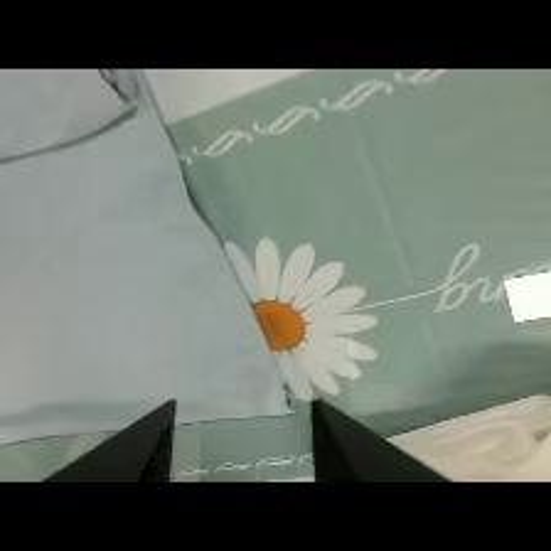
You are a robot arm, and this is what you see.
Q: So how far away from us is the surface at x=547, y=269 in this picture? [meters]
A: Maybe 0.303 m.
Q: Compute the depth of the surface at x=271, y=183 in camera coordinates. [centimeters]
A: The surface at x=271, y=183 sits about 30.4 cm away.
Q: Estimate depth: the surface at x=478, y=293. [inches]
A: It's roughly 12.5 in from the lens.
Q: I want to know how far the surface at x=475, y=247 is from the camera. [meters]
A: The depth is 0.303 m.
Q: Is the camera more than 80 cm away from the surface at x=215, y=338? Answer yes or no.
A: No
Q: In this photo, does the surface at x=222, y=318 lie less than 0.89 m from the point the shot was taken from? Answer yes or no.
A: Yes
